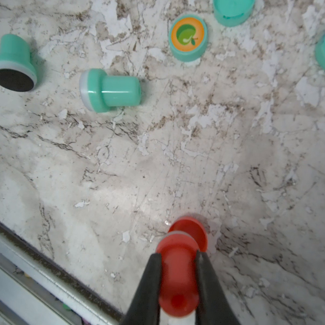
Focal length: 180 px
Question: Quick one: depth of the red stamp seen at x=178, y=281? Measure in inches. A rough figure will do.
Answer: 3

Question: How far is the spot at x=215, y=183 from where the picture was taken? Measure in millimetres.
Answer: 118

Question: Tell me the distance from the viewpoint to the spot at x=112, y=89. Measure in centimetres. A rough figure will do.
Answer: 12

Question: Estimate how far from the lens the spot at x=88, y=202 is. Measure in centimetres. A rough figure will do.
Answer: 14

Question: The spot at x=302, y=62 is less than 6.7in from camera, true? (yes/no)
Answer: yes

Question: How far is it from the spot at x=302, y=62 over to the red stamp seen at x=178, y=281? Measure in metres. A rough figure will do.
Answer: 0.14

